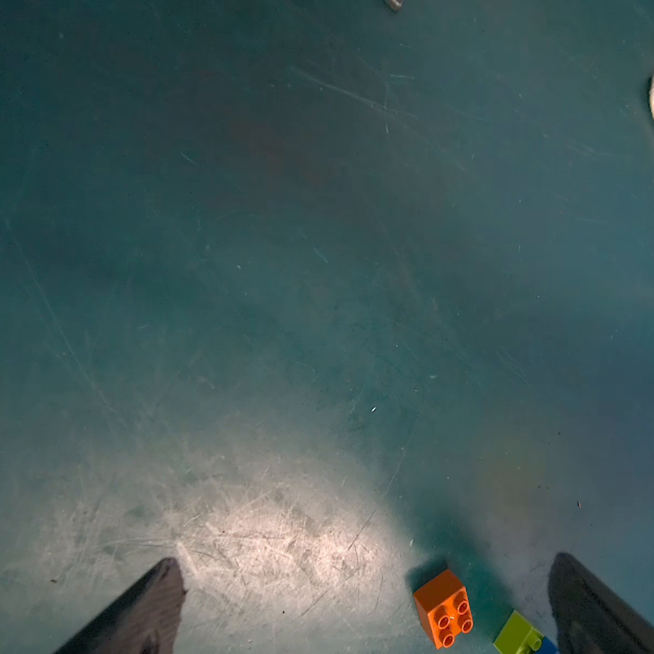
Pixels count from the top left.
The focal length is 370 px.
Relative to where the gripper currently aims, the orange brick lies 2.0 inches to the right and 6.4 inches down.
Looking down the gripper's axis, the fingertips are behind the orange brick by 3.2 inches.
